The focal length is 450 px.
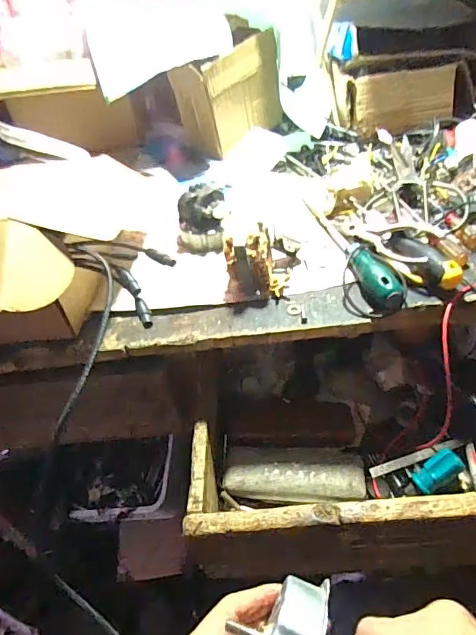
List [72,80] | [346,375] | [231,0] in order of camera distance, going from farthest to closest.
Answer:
[231,0] > [72,80] > [346,375]

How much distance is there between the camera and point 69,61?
2.462 ft

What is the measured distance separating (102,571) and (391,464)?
0.692 m

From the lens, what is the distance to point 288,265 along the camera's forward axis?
514mm

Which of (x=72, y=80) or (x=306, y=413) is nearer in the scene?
(x=306, y=413)

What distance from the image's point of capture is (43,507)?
2.912ft

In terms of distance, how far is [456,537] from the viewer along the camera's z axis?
2.910 feet

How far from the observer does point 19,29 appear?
0.731 meters

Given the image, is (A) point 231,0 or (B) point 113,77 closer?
(B) point 113,77

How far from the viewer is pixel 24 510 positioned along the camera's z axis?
2.879 feet

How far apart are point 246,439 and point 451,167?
1.501 ft

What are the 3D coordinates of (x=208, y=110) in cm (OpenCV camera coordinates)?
(-4.3, -30.1, 65.1)

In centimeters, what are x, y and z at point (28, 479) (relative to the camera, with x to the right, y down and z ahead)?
(-40.1, 30.9, 85.6)

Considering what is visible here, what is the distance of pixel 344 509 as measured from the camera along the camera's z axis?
1.277 feet

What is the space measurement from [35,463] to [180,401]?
456mm

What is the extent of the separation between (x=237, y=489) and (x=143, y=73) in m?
0.576

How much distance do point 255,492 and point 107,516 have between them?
0.543m

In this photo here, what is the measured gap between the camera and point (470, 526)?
88.2cm

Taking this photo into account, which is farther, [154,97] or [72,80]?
[154,97]

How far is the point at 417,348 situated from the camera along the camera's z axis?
538 mm

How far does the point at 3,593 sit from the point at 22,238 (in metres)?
0.852

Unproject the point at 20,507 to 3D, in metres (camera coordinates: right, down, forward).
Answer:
(-0.424, 0.371, 0.874)

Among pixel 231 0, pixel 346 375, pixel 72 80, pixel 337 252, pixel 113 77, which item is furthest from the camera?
pixel 231 0
